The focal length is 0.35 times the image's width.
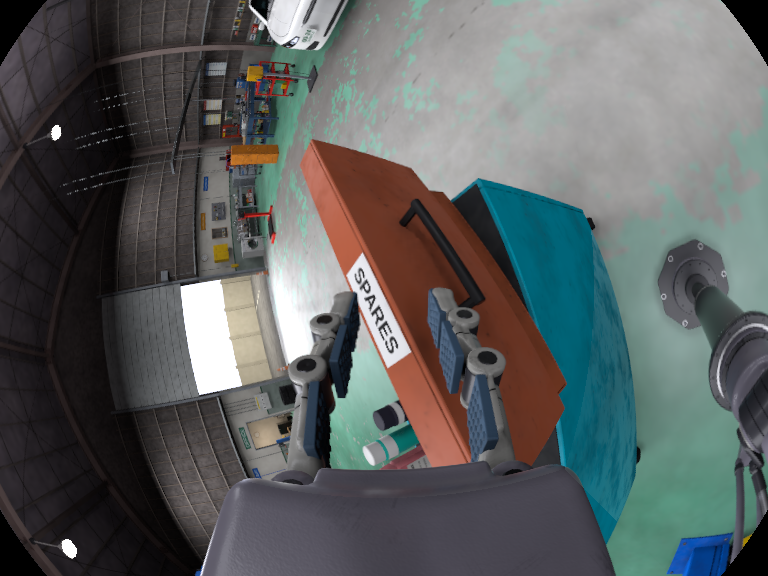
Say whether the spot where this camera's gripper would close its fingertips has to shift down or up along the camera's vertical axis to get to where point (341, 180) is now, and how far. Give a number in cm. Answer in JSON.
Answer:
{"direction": "up", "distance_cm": 14.3}

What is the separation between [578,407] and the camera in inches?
16.86

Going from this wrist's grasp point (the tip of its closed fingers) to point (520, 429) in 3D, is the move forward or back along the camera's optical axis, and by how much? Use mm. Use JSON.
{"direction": "forward", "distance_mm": 65}

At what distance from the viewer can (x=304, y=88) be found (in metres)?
3.94

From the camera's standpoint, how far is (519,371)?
256 mm

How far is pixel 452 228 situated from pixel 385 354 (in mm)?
231

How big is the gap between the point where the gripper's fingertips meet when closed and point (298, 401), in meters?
0.07

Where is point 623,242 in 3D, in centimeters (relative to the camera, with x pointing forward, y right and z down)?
(86.6, 109.8, -20.9)

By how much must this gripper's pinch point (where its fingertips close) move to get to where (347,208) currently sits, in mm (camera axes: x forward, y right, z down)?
(123, -43, -99)

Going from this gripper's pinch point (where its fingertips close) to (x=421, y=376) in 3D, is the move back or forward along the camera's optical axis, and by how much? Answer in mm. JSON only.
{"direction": "forward", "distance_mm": 57}

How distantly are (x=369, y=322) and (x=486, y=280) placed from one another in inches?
7.14

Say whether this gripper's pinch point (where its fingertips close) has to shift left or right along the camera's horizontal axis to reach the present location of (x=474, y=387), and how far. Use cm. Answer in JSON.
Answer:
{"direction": "right", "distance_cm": 2.6}

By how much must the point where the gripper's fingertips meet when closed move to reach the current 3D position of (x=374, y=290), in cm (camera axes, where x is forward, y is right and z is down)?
(9.4, -1.4, -1.7)

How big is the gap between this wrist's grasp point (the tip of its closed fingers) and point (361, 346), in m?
3.27

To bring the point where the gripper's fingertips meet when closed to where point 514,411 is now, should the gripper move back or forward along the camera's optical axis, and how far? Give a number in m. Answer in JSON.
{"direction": "forward", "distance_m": 0.075}

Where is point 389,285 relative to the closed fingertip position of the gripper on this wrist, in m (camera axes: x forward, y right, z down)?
(0.086, -0.001, -0.021)

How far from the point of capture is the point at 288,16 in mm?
2165

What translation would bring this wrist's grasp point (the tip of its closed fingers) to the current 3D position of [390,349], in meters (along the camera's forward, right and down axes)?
(0.082, 0.000, 0.033)

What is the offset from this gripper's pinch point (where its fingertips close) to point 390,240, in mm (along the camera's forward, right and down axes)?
(128, 1, -67)

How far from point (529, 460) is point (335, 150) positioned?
432 millimetres
